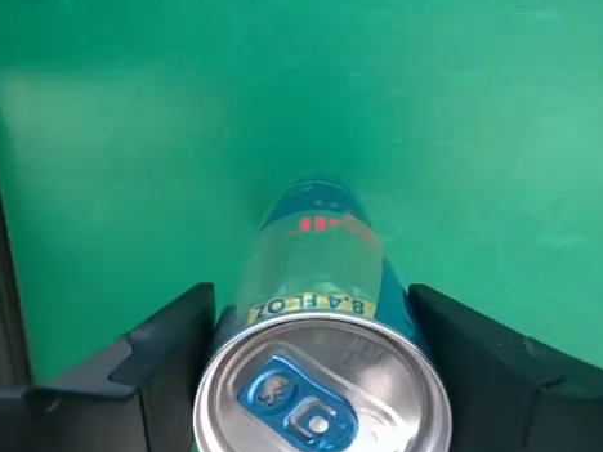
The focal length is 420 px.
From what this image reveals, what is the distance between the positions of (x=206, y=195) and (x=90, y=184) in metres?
0.063

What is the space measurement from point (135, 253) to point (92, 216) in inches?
1.21

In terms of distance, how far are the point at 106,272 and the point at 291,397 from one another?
0.189 m

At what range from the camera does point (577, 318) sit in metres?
0.241

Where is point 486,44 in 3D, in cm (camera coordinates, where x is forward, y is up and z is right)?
(19.2, 8.1, 8.2)

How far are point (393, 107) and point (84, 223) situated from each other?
17.5 centimetres

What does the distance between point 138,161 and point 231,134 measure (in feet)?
0.169

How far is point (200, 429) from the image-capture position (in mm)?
84

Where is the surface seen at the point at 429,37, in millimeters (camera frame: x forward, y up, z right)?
(191, 84, 57)

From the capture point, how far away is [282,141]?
0.207m

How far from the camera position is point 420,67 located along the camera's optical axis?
195 mm

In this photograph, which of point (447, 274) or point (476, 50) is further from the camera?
point (447, 274)

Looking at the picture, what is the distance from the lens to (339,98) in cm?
20.0

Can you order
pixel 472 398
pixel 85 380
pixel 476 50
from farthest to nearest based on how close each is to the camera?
1. pixel 476 50
2. pixel 472 398
3. pixel 85 380

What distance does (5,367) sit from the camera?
238mm

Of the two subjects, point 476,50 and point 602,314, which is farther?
point 602,314

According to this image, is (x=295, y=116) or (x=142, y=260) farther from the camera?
(x=142, y=260)

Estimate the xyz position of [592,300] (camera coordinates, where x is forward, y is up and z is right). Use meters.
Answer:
(0.237, -0.041, 0.157)

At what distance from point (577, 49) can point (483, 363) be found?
0.181 metres

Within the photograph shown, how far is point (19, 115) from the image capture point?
20.3 cm

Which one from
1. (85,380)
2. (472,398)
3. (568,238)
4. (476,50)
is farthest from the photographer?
(568,238)

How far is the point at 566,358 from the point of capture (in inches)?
2.80

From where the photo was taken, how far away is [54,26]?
0.188m
